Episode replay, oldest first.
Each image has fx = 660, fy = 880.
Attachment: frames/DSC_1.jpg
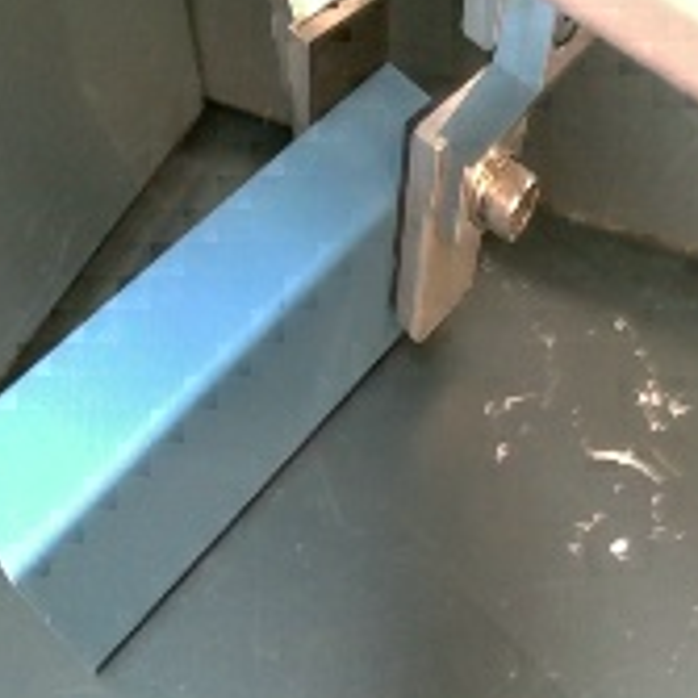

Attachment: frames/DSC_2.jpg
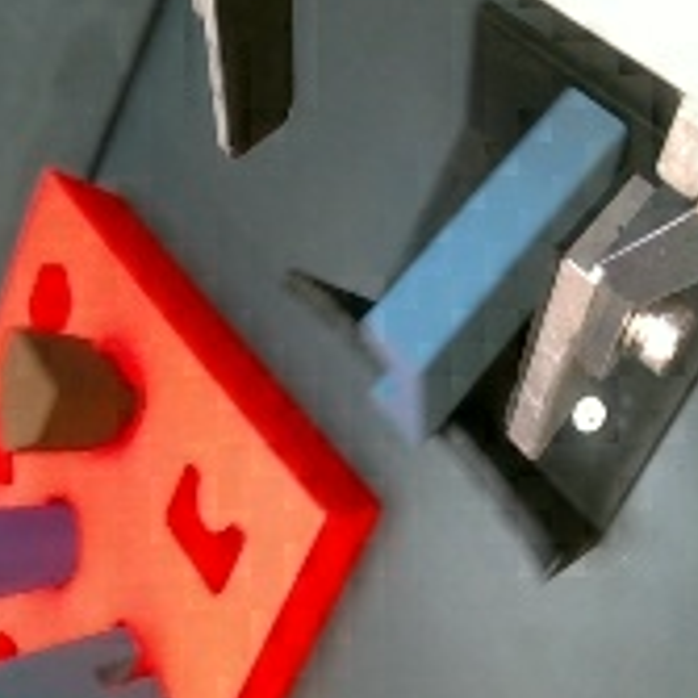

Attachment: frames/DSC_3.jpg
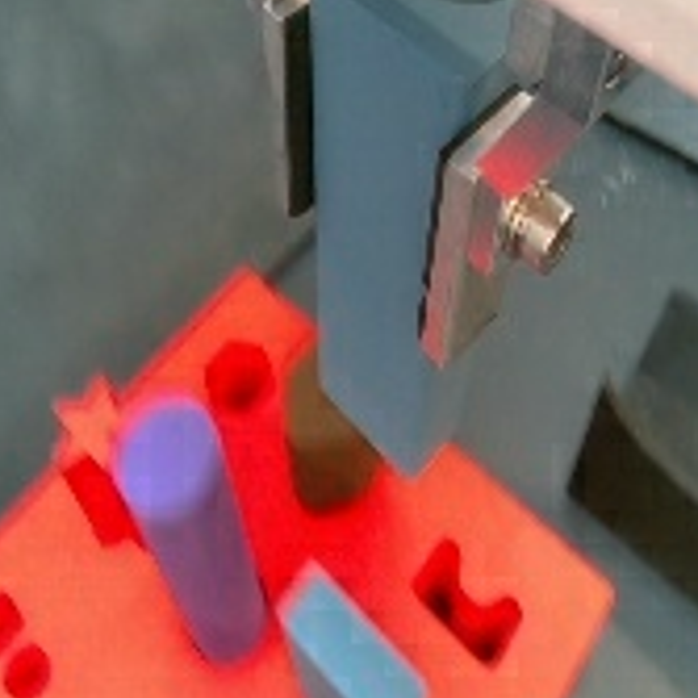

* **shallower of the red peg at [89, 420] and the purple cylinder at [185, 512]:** The purple cylinder.
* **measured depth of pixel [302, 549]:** 11.5 in.
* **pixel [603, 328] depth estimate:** 16.1 in.
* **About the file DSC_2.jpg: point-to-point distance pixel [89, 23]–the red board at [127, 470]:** 8.1 in.
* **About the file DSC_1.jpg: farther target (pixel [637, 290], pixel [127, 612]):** Pixel [637, 290].
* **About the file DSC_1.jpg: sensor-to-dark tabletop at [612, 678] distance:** 4.5 in.
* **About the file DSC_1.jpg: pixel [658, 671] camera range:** 4.6 in.
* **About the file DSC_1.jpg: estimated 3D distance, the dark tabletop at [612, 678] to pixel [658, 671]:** 0.3 in.
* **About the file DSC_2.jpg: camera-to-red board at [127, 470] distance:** 12.3 in.
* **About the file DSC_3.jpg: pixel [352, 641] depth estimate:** 6.7 in.
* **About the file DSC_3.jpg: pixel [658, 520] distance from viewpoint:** 12.3 in.
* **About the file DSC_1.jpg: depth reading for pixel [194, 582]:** 5.1 in.
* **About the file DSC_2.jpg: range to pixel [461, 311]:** 7.7 in.
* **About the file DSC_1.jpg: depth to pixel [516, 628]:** 4.8 in.
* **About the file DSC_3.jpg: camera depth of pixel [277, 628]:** 10.9 in.
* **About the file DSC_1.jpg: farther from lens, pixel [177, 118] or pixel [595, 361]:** Pixel [177, 118].
